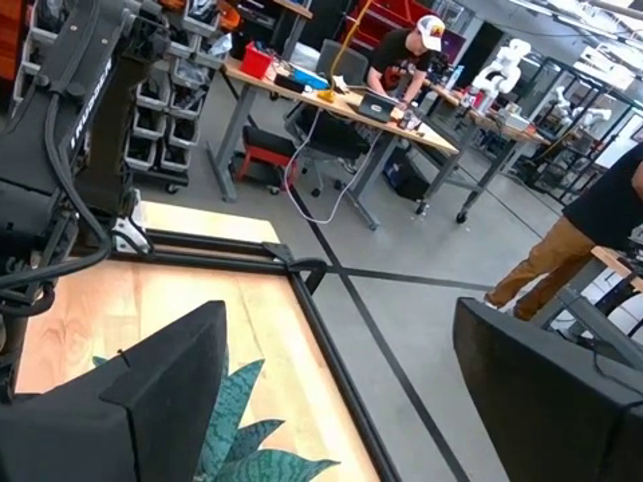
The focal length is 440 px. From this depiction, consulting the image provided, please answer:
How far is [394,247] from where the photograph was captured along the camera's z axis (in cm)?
331.3

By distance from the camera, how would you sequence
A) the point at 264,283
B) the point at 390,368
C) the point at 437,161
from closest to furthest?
the point at 264,283
the point at 390,368
the point at 437,161

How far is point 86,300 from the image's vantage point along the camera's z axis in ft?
1.999

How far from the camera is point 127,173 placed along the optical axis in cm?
59.8

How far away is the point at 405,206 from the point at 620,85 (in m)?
2.754

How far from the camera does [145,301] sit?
659mm

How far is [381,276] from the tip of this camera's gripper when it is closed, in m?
2.820

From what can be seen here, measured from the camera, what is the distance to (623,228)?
239.1 centimetres

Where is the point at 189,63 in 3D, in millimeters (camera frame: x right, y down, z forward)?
(-678, -909, 2187)

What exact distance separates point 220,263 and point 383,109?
2287mm

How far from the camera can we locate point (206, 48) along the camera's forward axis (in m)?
2.177

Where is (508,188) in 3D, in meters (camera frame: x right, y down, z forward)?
(2.295, -0.653, 5.495)

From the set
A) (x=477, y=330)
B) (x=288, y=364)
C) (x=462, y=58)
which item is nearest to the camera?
(x=477, y=330)

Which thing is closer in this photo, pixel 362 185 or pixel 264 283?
pixel 264 283

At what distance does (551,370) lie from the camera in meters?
0.072

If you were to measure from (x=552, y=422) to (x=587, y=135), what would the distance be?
5.773m

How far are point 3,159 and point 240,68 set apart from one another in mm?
2249

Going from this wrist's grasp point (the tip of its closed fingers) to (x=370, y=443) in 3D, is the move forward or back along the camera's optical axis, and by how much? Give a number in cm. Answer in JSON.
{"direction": "forward", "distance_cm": 51.7}

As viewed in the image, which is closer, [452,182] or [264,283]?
[264,283]

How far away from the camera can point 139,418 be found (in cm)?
6.1

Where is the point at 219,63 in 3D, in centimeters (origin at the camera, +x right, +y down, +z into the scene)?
(-52.1, -89.7, 217.0)

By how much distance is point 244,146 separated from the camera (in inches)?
118.26

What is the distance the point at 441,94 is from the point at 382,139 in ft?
2.503

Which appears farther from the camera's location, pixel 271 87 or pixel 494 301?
pixel 494 301

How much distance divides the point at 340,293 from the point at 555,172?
3.865 metres

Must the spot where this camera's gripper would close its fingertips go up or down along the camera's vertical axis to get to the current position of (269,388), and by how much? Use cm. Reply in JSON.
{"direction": "down", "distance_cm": 19.9}

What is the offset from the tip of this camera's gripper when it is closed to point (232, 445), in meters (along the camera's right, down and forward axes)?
(-0.080, 0.155, 0.254)
